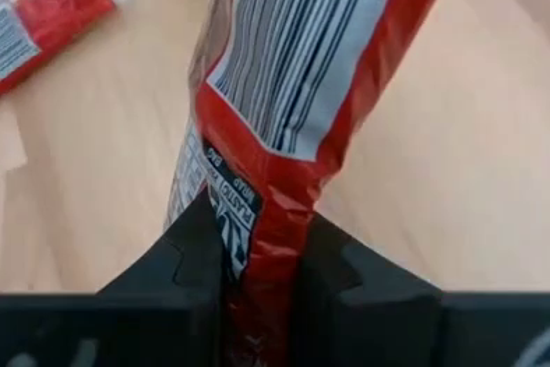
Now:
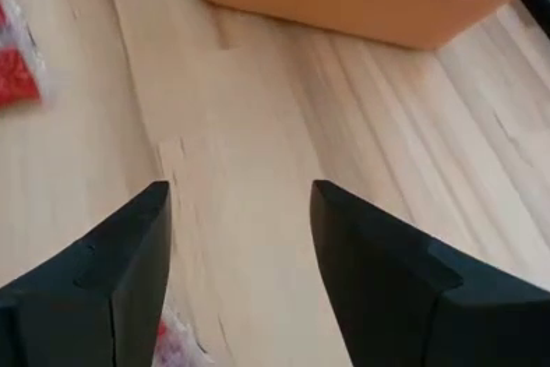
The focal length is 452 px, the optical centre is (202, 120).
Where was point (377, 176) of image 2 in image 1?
out of view
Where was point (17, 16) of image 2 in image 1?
out of view
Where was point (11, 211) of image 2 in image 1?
[120, 145]
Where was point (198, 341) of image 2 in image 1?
hidden
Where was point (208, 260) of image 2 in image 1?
[370, 155]
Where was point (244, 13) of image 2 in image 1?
out of view
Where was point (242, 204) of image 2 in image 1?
[402, 73]
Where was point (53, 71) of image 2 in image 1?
out of view
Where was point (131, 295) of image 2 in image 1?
on the gripper
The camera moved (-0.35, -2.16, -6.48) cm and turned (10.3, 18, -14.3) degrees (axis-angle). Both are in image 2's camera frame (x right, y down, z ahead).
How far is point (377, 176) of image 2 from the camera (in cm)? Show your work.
In image 1: out of view, so can't triangulate
Depth ≈ 32.0 cm
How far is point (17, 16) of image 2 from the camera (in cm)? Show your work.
In image 1: out of view, so can't triangulate
Depth ≈ 32.3 cm
